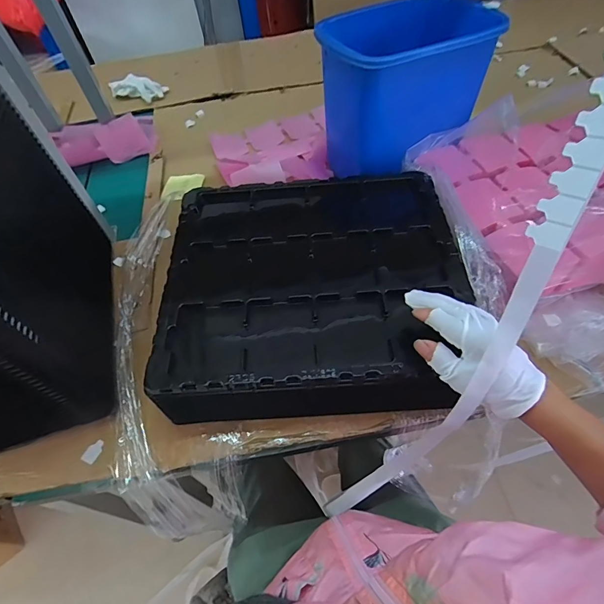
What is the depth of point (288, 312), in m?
0.465
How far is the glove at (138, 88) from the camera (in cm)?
97.5
